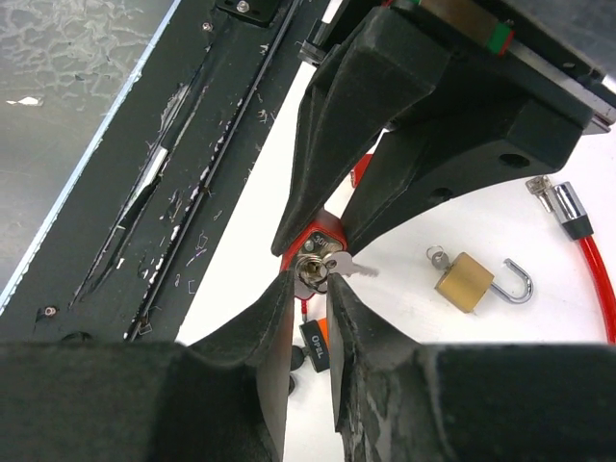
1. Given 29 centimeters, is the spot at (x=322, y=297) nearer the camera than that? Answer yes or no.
No
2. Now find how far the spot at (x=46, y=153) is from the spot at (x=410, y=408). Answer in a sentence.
Taking depth into account, the spot at (x=410, y=408) and the spot at (x=46, y=153) are 47 centimeters apart.
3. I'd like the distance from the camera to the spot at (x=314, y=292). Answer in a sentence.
The camera sees the spot at (x=314, y=292) at a depth of 16 centimeters.
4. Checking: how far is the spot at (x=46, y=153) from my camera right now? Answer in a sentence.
From where the picture was taken, the spot at (x=46, y=153) is about 40 centimeters away.
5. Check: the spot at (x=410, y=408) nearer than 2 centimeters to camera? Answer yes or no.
No
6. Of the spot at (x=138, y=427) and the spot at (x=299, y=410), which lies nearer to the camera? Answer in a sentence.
Looking at the spot at (x=138, y=427) and the spot at (x=299, y=410), what sits nearer the lens is the spot at (x=138, y=427).
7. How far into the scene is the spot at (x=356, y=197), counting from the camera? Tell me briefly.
The spot at (x=356, y=197) sits 18 centimeters from the camera.
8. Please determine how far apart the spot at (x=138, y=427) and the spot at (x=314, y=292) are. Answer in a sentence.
distance from the spot at (x=138, y=427) to the spot at (x=314, y=292) is roughly 13 centimeters
